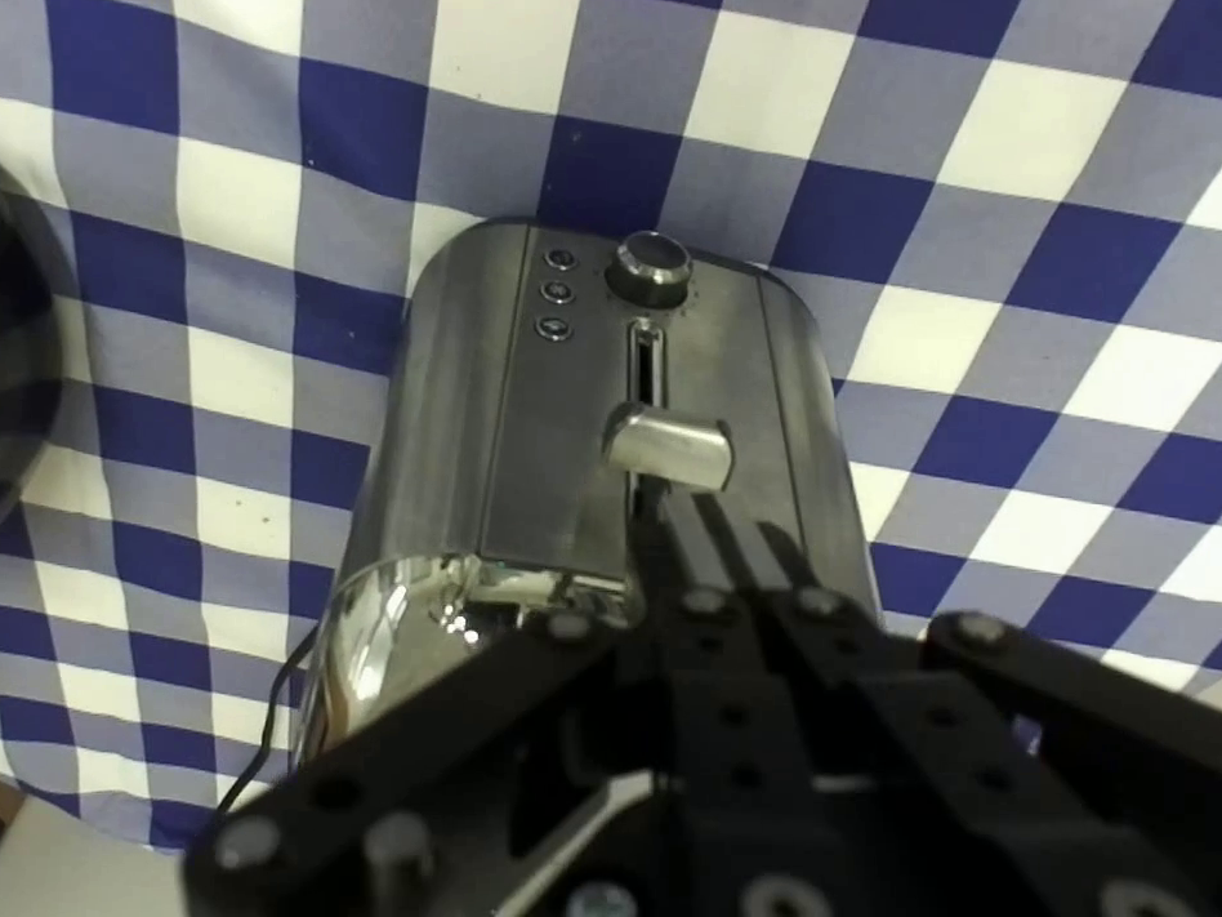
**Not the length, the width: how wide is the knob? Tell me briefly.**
Close to 2.6 centimetres.

